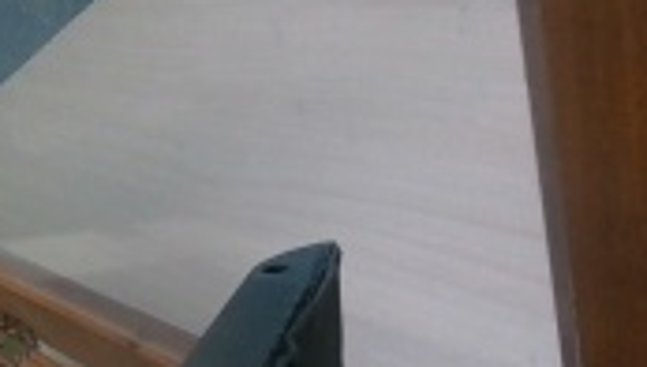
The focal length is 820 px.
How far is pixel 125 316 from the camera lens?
0.683 feet

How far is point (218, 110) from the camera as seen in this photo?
12.7 centimetres

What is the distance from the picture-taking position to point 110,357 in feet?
0.716

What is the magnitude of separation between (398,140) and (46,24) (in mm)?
103

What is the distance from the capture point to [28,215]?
225 mm

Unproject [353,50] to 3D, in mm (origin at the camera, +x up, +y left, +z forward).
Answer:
(15, -4, 93)

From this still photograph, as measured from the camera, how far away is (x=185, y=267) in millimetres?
175

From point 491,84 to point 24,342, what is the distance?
0.692ft

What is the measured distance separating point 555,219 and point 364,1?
0.101ft

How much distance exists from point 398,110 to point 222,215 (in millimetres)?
64

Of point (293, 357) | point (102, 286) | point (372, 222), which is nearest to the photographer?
point (293, 357)

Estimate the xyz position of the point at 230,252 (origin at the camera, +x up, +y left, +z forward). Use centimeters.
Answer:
(-1.3, 1.7, 15.6)

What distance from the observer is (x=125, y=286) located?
0.201m

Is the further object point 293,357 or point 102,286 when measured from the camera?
point 102,286

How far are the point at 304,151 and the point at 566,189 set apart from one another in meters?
0.042

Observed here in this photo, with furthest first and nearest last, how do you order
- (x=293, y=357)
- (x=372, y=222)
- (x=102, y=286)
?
(x=102, y=286) > (x=372, y=222) > (x=293, y=357)

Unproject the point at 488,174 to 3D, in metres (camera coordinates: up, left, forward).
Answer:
(0.001, -0.017, 0.085)

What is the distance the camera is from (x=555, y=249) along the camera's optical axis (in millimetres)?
81

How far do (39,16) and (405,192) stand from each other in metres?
0.104

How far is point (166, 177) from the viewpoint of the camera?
0.162m

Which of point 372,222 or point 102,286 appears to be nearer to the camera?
point 372,222

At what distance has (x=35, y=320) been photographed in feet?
0.807
